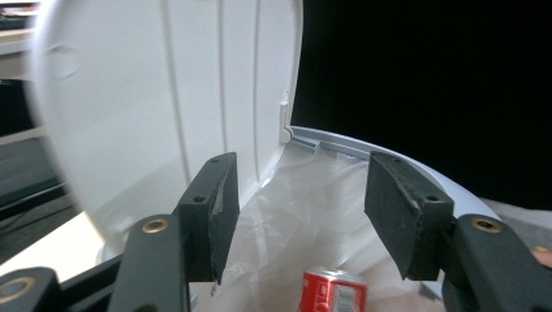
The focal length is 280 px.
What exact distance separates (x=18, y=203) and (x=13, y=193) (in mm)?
36

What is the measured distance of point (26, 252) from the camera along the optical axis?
413 mm

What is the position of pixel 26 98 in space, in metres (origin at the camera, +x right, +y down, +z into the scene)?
(-0.666, -0.156, 0.749)

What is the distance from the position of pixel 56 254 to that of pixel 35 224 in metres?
1.174

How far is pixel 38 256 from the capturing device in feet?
1.340

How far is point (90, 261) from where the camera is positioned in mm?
405

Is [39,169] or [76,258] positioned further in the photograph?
[39,169]

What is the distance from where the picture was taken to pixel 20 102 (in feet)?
2.436

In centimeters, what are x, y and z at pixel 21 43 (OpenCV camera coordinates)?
(-104.8, -46.5, 115.7)

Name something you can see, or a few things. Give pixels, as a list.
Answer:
- clear plastic liner (306,208)
- red soda can (333,290)

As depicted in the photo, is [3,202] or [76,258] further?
[3,202]

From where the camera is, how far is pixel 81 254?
41.5cm

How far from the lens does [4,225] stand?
49.65 inches

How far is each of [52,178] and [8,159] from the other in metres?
0.214

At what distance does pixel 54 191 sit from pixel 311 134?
99.5 centimetres

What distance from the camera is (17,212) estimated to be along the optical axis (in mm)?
840

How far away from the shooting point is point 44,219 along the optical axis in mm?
1308
